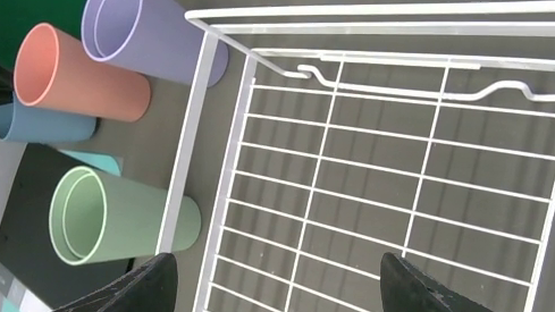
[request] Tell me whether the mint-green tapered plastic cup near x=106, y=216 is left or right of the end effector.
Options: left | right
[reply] left
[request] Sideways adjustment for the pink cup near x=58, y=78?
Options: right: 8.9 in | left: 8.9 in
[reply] left: 8.9 in
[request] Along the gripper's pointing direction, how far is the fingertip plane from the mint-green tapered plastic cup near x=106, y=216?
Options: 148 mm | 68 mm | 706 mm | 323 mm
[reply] 148 mm
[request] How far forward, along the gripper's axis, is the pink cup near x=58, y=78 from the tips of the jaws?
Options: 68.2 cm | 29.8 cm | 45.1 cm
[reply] 29.8 cm
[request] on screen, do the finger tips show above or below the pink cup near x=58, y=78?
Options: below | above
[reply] below
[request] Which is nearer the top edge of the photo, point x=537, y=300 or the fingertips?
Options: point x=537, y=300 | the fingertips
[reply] the fingertips
